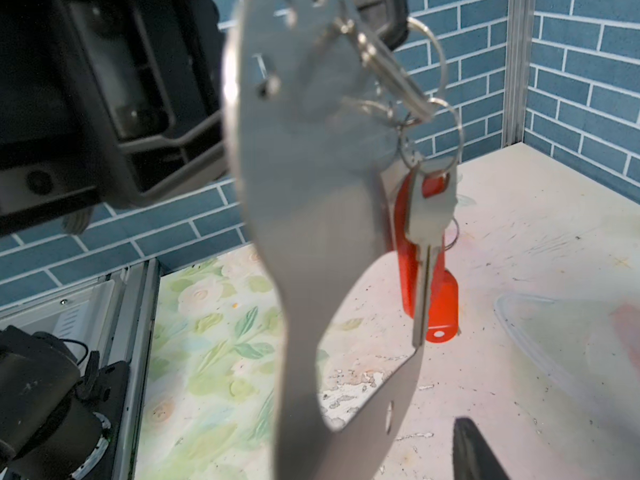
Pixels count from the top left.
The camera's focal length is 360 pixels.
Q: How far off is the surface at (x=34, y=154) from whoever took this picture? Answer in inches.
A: 3.9 in
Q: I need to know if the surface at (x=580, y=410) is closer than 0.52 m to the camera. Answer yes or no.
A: yes
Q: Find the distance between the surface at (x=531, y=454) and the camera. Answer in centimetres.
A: 29.1 cm
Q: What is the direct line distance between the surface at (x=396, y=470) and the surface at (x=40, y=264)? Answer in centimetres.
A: 60.4 cm
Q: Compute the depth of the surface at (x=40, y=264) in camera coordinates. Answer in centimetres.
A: 64.3 cm
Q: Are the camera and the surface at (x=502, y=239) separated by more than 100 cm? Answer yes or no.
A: no
